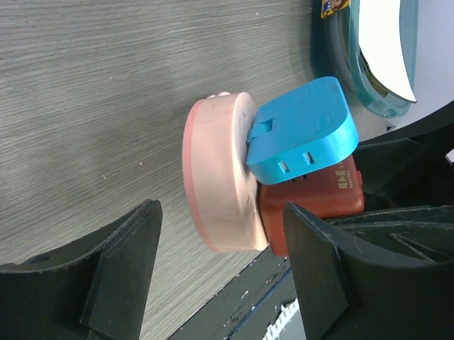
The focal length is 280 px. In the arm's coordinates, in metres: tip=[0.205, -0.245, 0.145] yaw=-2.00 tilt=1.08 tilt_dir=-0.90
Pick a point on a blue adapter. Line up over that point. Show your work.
Blue adapter: at (303, 132)
Where the gripper would land: (221, 205)
Error right in the picture: about 0.016 m
Error up in the picture: about 0.036 m
Picture right, in the arm's axes = (cos(yaw), sin(yaw)) = (cos(-2.00), sin(-2.00)) = (-0.416, -0.909)
Picture up, in the arm's axes = (-sin(yaw), cos(yaw)) = (0.909, -0.416)
Move = error right * picture right + error up * picture up = 0.016 * (-0.416, -0.909) + 0.036 * (0.909, -0.416) = (0.026, -0.030) m
New position = tip + move = (0.205, -0.245) + (0.026, -0.030) = (0.231, -0.275) m
Length of the move = sqrt(0.026^2 + (-0.030)^2) = 0.040 m
Lined up already (within 0.02 m)? 0.040 >= 0.02, so no
